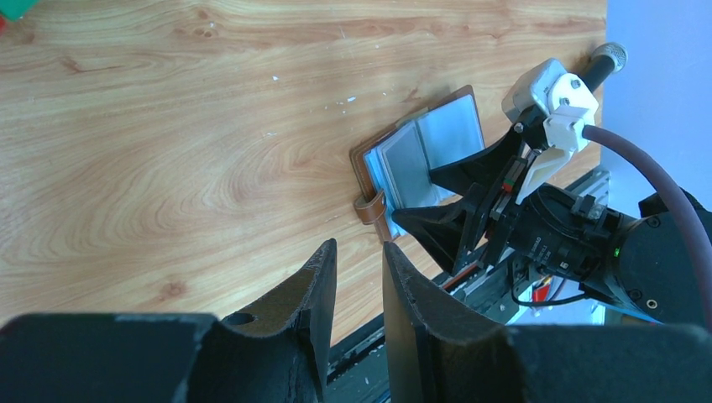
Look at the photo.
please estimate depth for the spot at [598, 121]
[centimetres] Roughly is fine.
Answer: 68
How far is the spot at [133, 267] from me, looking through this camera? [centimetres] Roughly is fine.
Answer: 22
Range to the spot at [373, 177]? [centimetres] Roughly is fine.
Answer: 32
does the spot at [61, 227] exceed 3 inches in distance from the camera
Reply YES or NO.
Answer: YES
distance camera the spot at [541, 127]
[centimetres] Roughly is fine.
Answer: 22
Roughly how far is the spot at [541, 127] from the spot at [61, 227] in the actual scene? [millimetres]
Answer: 283
